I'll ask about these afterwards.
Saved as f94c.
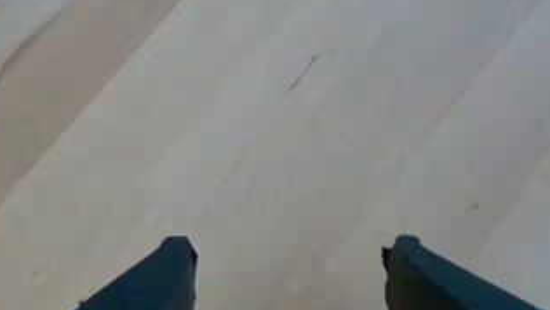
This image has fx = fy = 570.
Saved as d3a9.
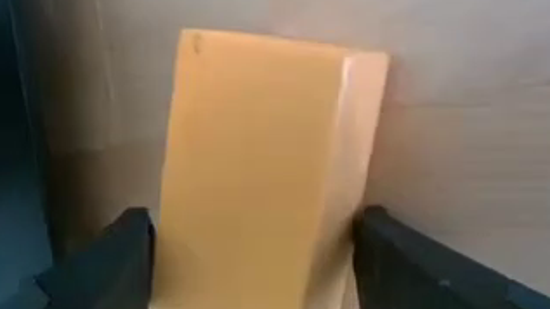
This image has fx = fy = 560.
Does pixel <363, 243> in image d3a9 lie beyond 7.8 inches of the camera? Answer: no
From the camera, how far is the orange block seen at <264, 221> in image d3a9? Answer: 4.0 inches
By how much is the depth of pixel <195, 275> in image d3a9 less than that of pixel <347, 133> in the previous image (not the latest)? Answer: 6.7 inches
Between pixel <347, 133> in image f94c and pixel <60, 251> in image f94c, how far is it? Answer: 6.0 inches
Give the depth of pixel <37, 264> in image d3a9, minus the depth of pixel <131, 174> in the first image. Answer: -6.1 inches
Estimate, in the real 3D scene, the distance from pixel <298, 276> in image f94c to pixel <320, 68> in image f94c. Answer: 4.0 inches
